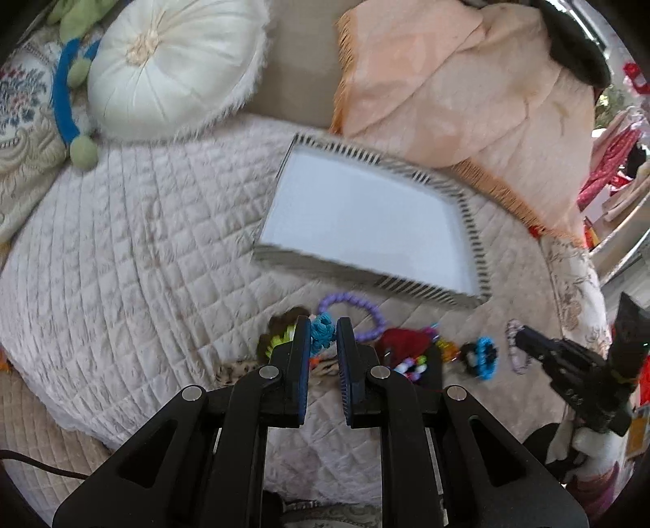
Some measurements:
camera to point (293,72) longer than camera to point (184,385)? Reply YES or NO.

YES.

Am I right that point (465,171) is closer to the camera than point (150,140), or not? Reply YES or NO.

NO.

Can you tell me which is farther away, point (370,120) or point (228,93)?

Point (370,120).

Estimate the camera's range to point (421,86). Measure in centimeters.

36.6 centimetres.

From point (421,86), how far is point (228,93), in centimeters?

35.7 centimetres.

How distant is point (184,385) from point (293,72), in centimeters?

55.7 centimetres.

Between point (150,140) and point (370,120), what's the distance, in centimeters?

41.5 centimetres.

